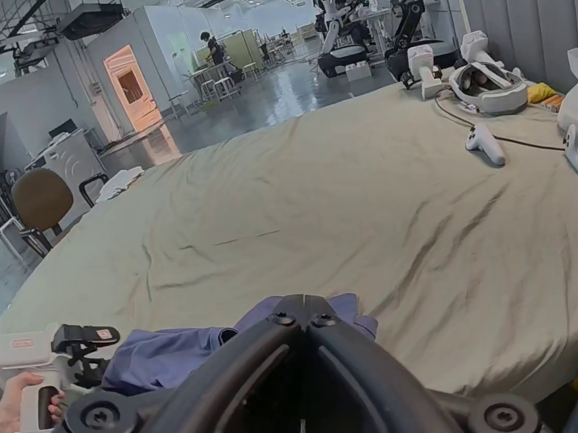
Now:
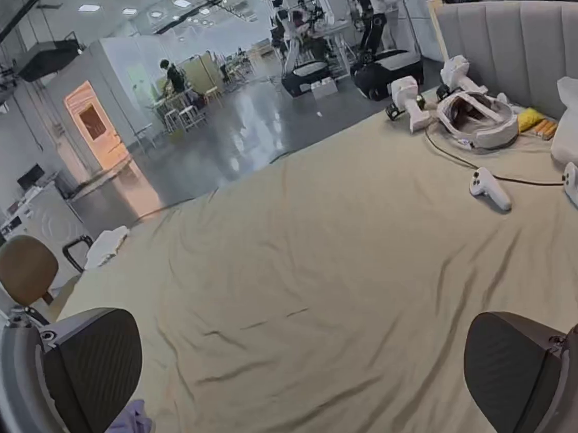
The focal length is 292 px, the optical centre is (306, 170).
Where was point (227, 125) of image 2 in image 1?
[261, 99]
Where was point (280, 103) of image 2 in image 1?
[315, 83]
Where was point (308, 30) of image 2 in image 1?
[349, 14]
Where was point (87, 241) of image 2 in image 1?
[103, 179]
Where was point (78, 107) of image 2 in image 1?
[117, 70]
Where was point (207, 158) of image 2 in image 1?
[237, 128]
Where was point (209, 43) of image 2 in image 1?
[253, 22]
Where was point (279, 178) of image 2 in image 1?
[289, 130]
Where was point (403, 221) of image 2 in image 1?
[392, 166]
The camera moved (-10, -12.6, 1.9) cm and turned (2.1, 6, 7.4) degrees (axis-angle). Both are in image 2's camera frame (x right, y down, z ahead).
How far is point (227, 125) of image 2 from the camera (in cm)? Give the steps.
In image 1: (261, 99)
Lens distortion: small
With the camera's turn undone = (261, 99) rotated by (-2.1, -6, -7.4) degrees = (221, 117)
Shift in y = 117 - 125 = -8 px, too small to triangulate
Depth ~ 467.3 cm
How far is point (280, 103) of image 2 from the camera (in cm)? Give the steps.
In image 1: (315, 83)
Lens distortion: small
With the camera's turn undone = (315, 83) rotated by (-2.1, -6, -7.4) degrees = (274, 96)
Shift in y = 96 - 103 = -7 px, too small to triangulate
Depth ~ 439.4 cm
